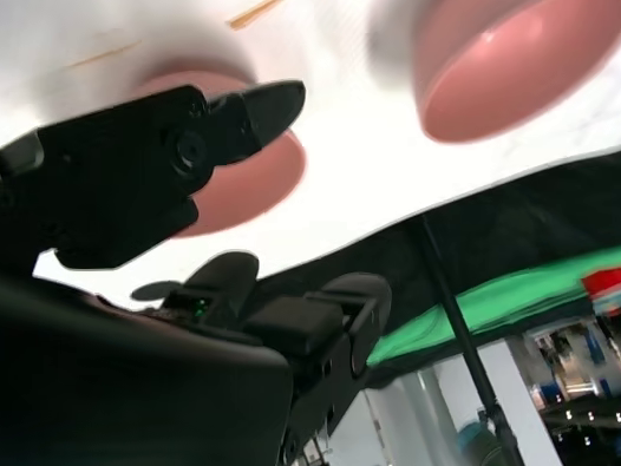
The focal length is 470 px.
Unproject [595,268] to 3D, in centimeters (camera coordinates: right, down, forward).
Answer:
(48.8, 6.1, 79.4)

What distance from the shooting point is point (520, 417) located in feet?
6.077

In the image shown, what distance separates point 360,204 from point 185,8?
30.4 cm

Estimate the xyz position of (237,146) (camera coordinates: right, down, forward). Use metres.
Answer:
(-0.017, -0.021, 0.112)

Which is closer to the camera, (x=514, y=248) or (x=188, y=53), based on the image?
(x=188, y=53)

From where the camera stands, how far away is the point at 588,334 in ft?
14.606

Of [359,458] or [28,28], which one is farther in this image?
[359,458]

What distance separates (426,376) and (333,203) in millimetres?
1846

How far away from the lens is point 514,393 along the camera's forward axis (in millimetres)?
1883

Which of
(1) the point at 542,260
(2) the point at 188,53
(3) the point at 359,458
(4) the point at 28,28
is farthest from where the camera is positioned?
(3) the point at 359,458

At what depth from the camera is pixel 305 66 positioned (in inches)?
11.26

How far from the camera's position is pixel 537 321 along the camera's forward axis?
3.568 feet

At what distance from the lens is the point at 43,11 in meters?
0.202

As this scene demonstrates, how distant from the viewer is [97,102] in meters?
0.257

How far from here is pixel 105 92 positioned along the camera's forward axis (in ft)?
0.830

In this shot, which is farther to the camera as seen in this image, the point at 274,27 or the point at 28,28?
the point at 274,27

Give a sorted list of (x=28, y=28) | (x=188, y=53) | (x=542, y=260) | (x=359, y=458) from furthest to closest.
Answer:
(x=359, y=458) > (x=542, y=260) > (x=188, y=53) > (x=28, y=28)

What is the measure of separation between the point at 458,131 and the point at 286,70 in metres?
0.118

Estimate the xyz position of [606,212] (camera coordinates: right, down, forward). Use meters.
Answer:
(0.491, -0.033, 0.773)

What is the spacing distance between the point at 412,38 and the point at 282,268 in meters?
0.357

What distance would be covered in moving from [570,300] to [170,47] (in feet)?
3.176

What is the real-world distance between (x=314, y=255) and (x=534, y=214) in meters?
0.432

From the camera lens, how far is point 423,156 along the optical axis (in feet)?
1.452
